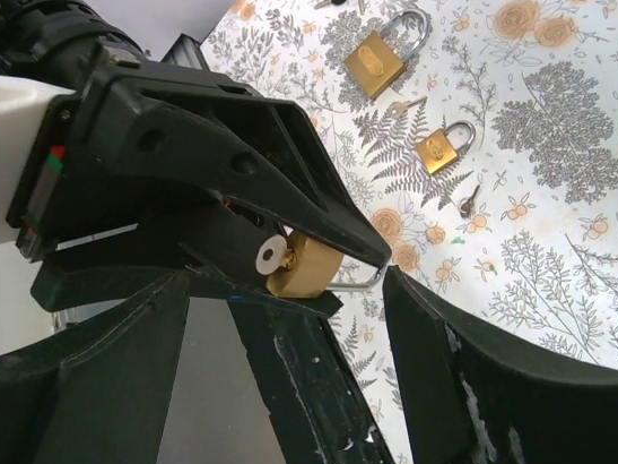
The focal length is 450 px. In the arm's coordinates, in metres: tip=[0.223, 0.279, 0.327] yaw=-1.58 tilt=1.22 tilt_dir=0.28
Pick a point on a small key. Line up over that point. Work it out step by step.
Small key: pixel (467, 206)
Going straight down, the gripper lands at: (512, 313)
Offset right in the image ≈ -0.028 m
Offset up in the image ≈ 0.101 m
Image right, in the arm's axes = (cos(yaw), sin(yaw)) = (cos(-1.58), sin(-1.58)) = (-0.009, -1.000)
Image up, in the arm's axes = (-sin(yaw), cos(yaw)) = (1.000, -0.009)
Move = offset right × image right + offset up × image up = -0.028 × (-0.009, -1.000) + 0.101 × (1.000, -0.009) = (0.101, 0.027) m
Target = tip + move = (0.223, 0.279) + (0.101, 0.027) = (0.324, 0.306) m
Length of the move = √(0.101² + 0.027²) = 0.105 m
Lined up to begin with (within 0.02 m)? 0.105 ≥ 0.02, so no
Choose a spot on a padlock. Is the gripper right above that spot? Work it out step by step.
Padlock: pixel (374, 63)
Going straight down, the gripper lands at: (512, 313)
Offset right in the image ≈ -0.108 m
Offset up in the image ≈ 0.278 m
Image right, in the arm's axes = (cos(yaw), sin(yaw)) = (cos(-1.58), sin(-1.58)) = (-0.009, -1.000)
Image up, in the arm's axes = (-sin(yaw), cos(yaw)) = (1.000, -0.009)
Move = offset right × image right + offset up × image up = -0.108 × (-0.009, -1.000) + 0.278 × (1.000, -0.009) = (0.279, 0.105) m
Target = tip + move = (0.223, 0.279) + (0.279, 0.105) = (0.502, 0.384) m
Length of the move = √(0.279² + 0.105²) = 0.298 m
Lined up (within 0.02 m)? 0.298 ≥ 0.02, so no
